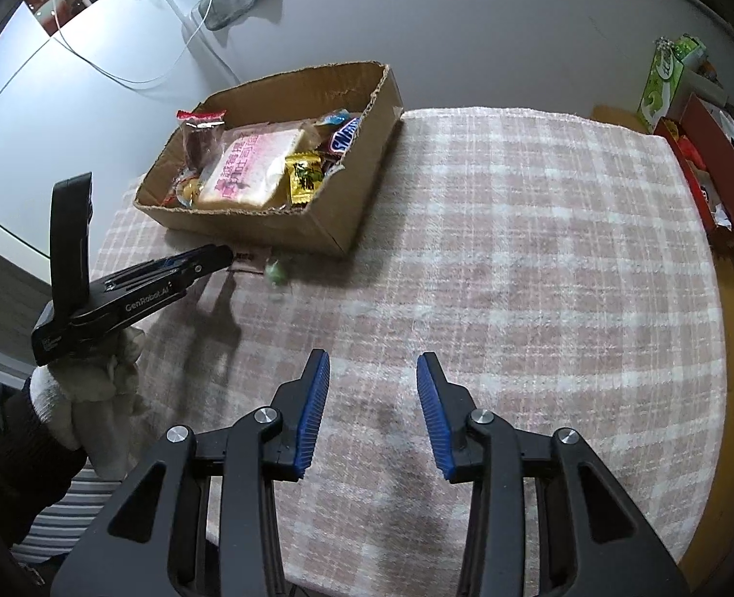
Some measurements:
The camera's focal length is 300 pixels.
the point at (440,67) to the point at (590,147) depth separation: 34cm.
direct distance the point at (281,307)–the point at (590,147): 29cm.
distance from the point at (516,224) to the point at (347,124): 15cm.
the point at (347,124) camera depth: 21cm.
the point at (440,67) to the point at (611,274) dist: 63cm.
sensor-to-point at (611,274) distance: 15cm.
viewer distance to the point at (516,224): 18cm.
